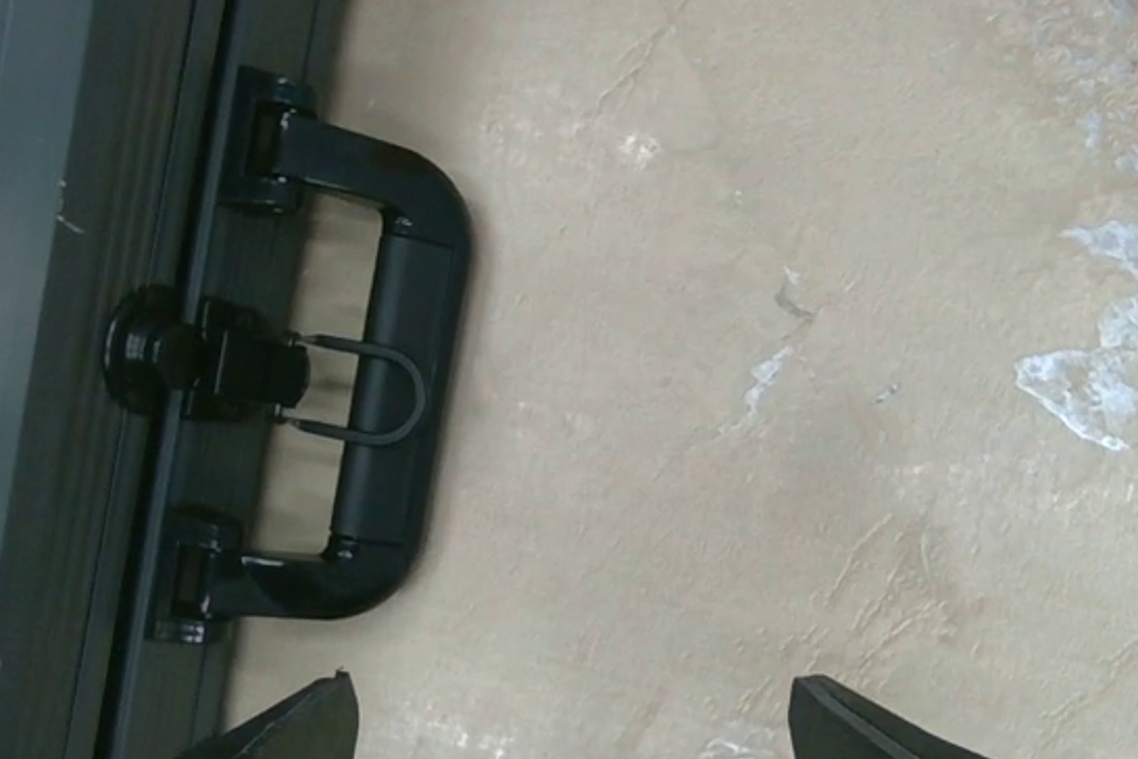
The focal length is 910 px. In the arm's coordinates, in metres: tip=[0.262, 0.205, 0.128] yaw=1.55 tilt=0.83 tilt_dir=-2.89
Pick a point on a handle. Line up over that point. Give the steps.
Handle: at (386, 403)
Spot straight below the gripper: (691, 612)
Gap right in the image ≈ -0.083 m
Gap up in the image ≈ 0.060 m
Image right, in the arm's axes = (cos(yaw), sin(yaw)) = (cos(1.55), sin(1.55)) = (0.021, 1.000)
Image up, in the arm's axes = (-sin(yaw), cos(yaw)) = (-1.000, 0.021)
Move = gap right × image right + gap up × image up = -0.083 × (0.021, 1.000) + 0.060 × (-1.000, 0.021) = (-0.062, -0.082) m
Goal = tip + move = (0.262, 0.205) + (-0.062, -0.082) = (0.200, 0.123) m
Length of the move = √((-0.062)² + (-0.082)²) = 0.103 m
Lined up to begin with (within 0.02 m)? 0.103 ≥ 0.02, so no
